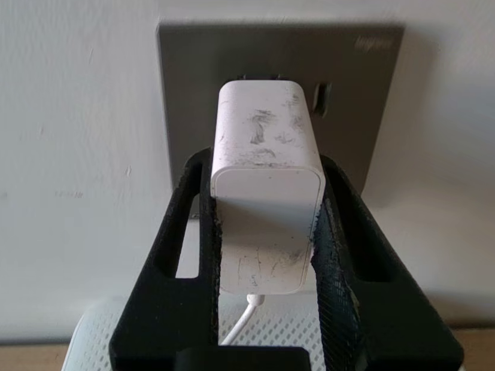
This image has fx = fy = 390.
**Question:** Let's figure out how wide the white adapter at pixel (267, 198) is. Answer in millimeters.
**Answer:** It's about 30 mm across.

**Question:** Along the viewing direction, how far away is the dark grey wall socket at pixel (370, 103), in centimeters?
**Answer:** Close to 15.8 cm.

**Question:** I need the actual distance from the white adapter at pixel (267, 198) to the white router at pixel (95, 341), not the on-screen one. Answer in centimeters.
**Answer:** Best guess: 16.5 cm.

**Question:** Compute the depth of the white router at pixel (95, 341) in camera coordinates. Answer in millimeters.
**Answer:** Roughly 216 mm from the viewpoint.

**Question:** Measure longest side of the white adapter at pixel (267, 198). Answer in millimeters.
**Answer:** 74 mm.

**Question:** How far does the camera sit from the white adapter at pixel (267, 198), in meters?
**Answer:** It's about 0.103 m away.

